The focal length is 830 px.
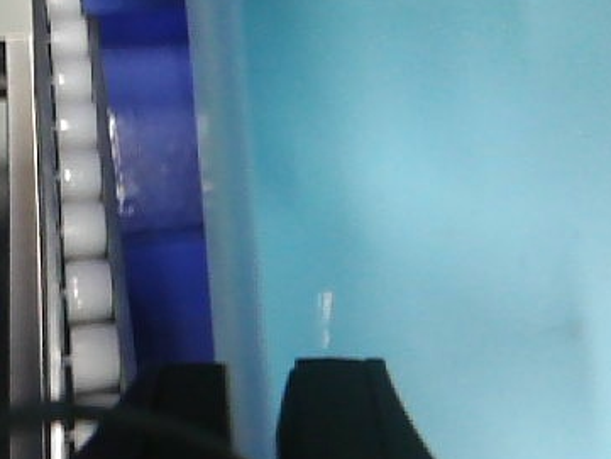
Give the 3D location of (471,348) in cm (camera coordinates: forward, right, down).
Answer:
(22.1, 4.2, 3.0)

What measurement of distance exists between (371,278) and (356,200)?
2.1 centimetres

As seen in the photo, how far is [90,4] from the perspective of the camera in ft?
1.59

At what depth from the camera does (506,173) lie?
0.705ft

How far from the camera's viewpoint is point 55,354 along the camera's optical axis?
1.279 ft

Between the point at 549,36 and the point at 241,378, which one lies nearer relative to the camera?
the point at 241,378

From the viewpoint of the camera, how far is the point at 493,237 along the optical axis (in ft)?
0.71

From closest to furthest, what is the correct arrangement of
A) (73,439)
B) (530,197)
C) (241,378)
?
(241,378) → (530,197) → (73,439)

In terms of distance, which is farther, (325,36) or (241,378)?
(325,36)

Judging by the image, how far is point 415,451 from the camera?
0.09 meters

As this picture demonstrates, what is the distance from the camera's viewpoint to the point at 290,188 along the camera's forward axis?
0.752ft

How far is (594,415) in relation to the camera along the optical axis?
0.22 metres

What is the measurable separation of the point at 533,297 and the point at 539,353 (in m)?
0.01

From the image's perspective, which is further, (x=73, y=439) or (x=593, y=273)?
(x=73, y=439)

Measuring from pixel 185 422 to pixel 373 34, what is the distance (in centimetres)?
15.4

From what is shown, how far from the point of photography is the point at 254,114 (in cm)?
23.6

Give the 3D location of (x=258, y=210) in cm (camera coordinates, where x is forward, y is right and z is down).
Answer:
(23.4, -1.3, -0.5)

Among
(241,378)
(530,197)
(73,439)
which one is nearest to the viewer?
(241,378)

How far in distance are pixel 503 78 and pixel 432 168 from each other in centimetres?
3.0

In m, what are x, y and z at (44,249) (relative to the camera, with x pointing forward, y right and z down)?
(0.414, -0.131, 0.010)

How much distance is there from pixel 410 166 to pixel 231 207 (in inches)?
3.65

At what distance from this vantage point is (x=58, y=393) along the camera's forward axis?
1.273 ft

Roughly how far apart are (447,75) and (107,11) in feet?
1.06
